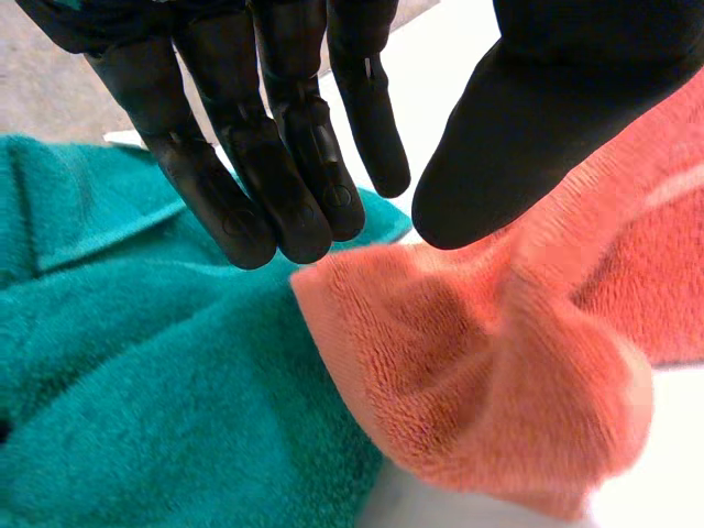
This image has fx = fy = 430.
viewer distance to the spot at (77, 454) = 14 cm
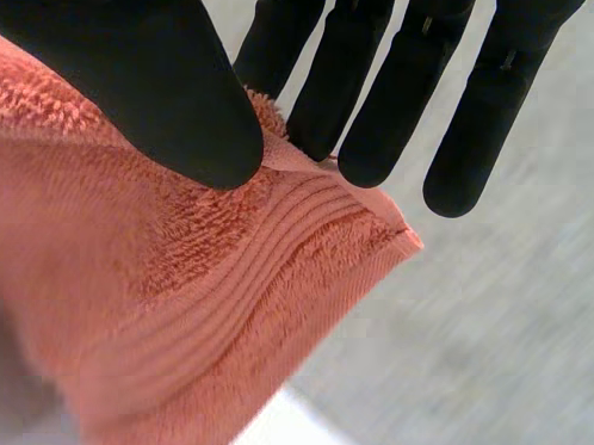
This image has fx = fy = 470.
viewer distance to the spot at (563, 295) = 48 cm
